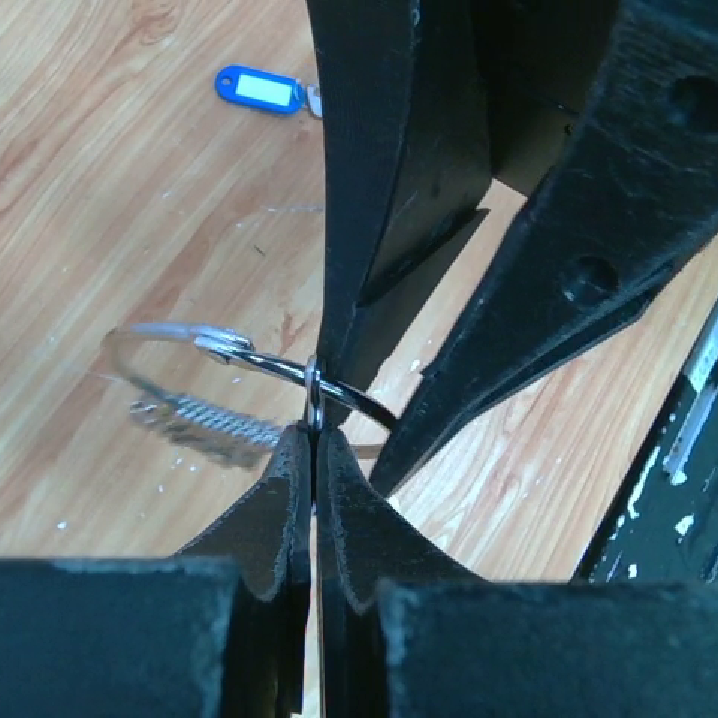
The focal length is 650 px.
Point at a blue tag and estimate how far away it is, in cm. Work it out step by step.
Pixel: (264, 90)
Endpoints: (215, 79), (304, 100)
Size in pixels = √((304 - 215)² + (100 - 79)²) = 91 px
Actual size ≈ 5.0 cm
Depth = focal length × actual size / size in pixels = 650 × 5.0 / 91 = 35.7 cm
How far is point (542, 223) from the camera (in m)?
0.092
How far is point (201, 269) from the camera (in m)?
0.335
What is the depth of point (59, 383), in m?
0.312
